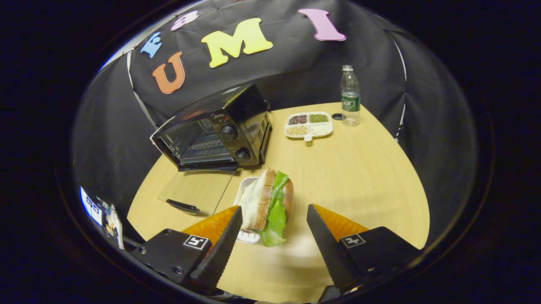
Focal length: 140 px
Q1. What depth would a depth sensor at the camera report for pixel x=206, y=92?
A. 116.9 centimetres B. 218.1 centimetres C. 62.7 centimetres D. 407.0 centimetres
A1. C

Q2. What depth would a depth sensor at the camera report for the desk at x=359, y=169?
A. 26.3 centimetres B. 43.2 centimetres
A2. A

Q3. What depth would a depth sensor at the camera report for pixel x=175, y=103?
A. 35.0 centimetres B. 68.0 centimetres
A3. B

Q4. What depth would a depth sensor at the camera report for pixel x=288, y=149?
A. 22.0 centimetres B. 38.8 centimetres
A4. B

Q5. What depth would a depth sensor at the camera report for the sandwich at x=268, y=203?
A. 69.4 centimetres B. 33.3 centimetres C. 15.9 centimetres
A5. C

